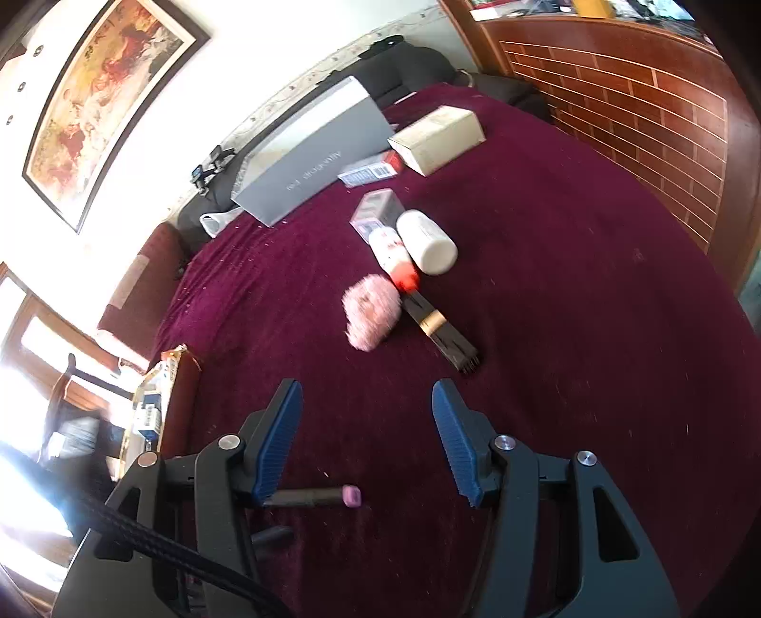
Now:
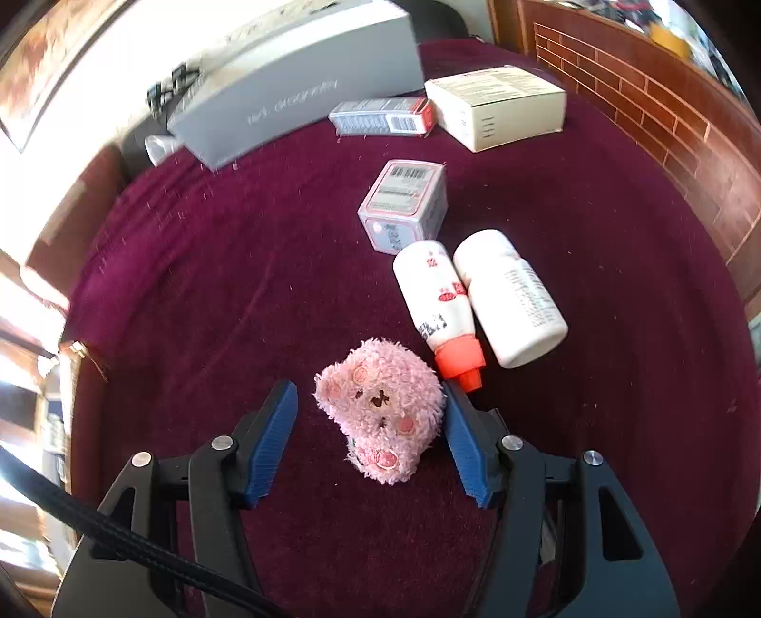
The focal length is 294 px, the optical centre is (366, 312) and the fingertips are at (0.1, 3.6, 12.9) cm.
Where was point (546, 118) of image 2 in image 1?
[468, 135]
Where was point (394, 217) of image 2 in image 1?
[366, 220]
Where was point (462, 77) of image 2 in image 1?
[411, 126]
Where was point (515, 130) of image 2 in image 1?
[449, 151]
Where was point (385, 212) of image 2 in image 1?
[363, 219]
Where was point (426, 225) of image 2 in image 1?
[384, 220]
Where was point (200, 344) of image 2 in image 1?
[274, 321]
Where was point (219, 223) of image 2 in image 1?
[280, 257]
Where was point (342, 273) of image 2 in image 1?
[351, 260]
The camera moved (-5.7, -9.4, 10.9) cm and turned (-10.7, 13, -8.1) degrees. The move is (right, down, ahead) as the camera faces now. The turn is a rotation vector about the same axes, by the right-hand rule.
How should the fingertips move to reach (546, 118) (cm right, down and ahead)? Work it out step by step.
Same point in image 1: (468, 135)
Lens distortion: too large to triangulate
Estimated depth ≈ 16.6 cm
Right of the camera ≈ 14.7 cm
Down from the camera ≈ -15.9 cm
Offset = (right, down, depth) − fingertips = (14.7, -15.9, 16.6) − (0.1, 3.6, 12.9) = (14.6, -19.5, 3.7) cm
Would closing now pinch that exact spot? no
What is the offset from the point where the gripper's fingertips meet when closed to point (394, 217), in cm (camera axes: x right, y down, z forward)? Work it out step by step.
Same point in image 1: (366, 220)
Lens distortion: small
Corrected for the turn = (366, 220) rotated by (10.7, -13, 8.1) degrees = (314, 148)
Parallax in x = 314 − 394 = -80 px
Pixels from centre = 314 − 366 = -52 px
Depth = (focal length × move right − pixels from centre × move ahead) ÷ parallax = (294 × (-5.7) − (-52) × 10.9) ÷ (-80) = (-1675.8 − (-566.8)) ÷ (-80) = -1109 ÷ (-80) = 13.9 cm
Right of the camera ≈ 1.4 cm
Down from the camera ≈ -4.7 cm
Offset = (right, down, depth) − fingertips = (1.4, -4.7, 13.9) − (0.1, 3.6, 12.9) = (1.3, -8.3, 1.0) cm
Would closing now pinch that exact spot? no
